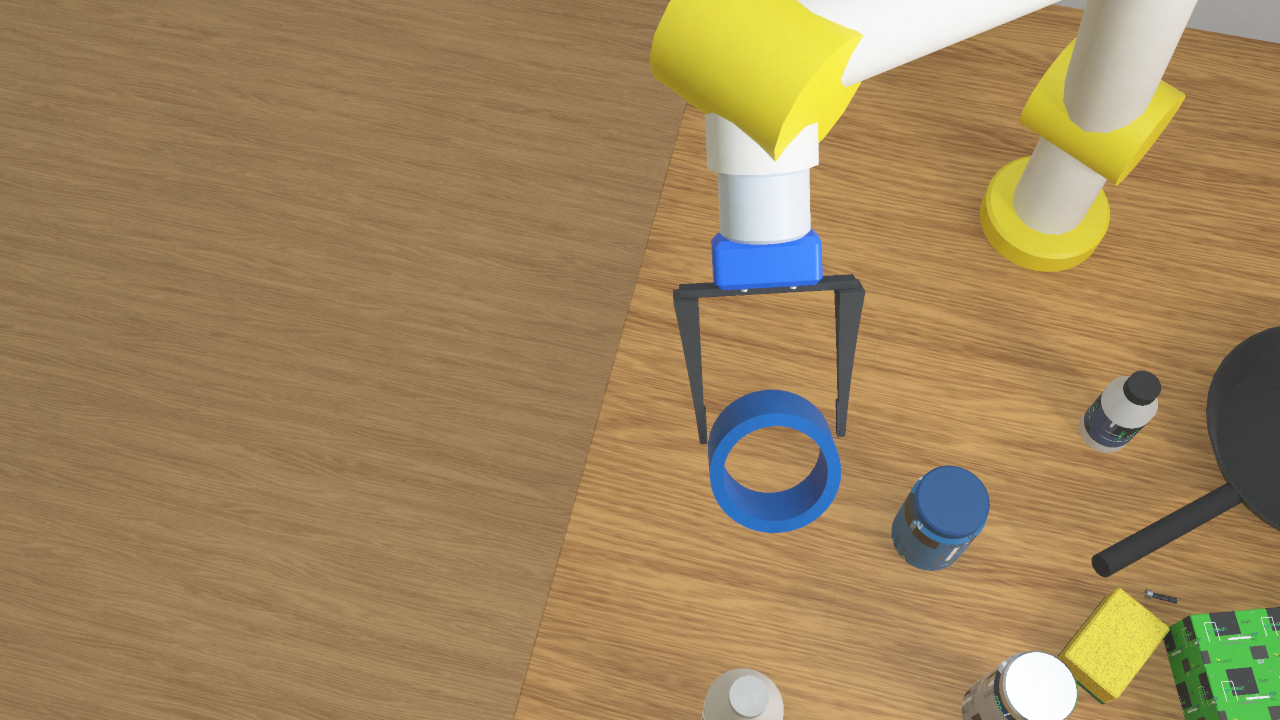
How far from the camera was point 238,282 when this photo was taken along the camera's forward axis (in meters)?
1.974

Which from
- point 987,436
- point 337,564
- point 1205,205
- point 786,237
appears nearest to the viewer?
point 786,237

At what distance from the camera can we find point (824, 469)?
0.873 meters

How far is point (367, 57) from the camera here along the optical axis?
2.174 m

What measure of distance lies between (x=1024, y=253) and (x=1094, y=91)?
26.7cm

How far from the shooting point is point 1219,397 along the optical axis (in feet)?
3.857

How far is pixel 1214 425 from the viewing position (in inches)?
45.90

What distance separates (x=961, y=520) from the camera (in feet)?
3.369

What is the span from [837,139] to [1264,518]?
0.586 metres

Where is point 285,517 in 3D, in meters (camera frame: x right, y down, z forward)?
(-0.540, 0.240, 1.797)

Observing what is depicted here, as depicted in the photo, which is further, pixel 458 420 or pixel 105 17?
pixel 105 17

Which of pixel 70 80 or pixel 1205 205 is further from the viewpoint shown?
pixel 70 80

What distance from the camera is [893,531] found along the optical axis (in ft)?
3.682

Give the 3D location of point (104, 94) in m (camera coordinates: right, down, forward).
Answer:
(-0.975, -0.483, 2.146)

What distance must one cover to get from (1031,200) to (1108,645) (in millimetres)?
449

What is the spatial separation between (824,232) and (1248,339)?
43.6 cm

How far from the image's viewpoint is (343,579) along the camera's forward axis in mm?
1754
